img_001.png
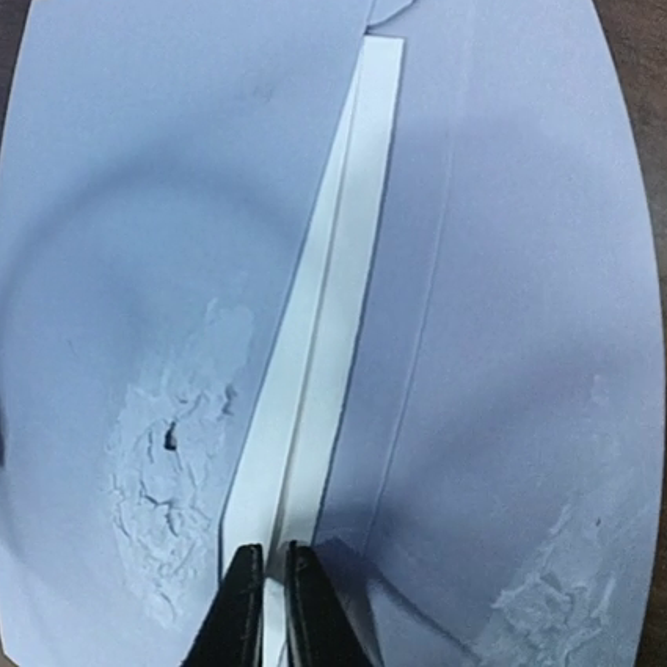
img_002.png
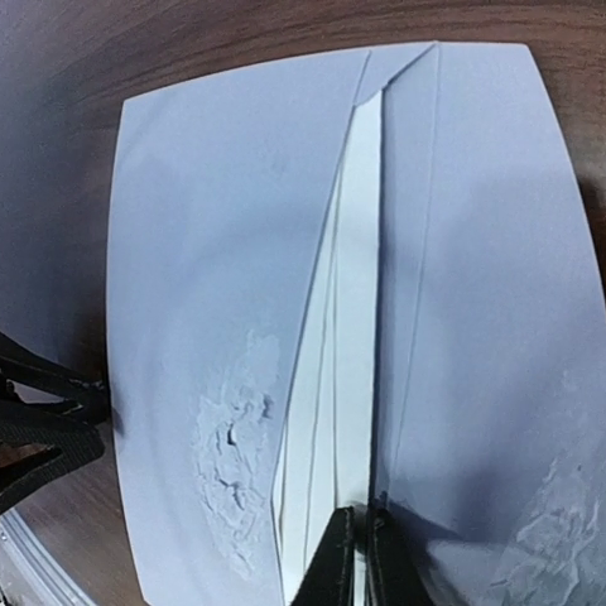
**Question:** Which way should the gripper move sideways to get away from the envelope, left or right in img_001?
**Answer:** Left

